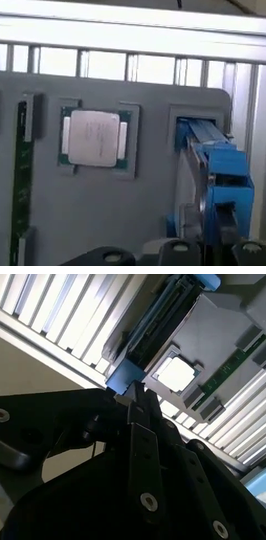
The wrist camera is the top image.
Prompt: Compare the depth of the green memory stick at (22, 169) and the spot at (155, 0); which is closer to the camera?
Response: The green memory stick at (22, 169)

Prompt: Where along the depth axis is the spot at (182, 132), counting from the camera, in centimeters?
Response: 30.7 cm

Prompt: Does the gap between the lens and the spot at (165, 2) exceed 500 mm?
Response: Yep

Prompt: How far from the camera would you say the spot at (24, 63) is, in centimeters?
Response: 33.5 cm

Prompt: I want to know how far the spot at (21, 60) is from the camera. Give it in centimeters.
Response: 33.5 cm

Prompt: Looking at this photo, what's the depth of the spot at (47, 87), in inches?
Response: 12.9 in

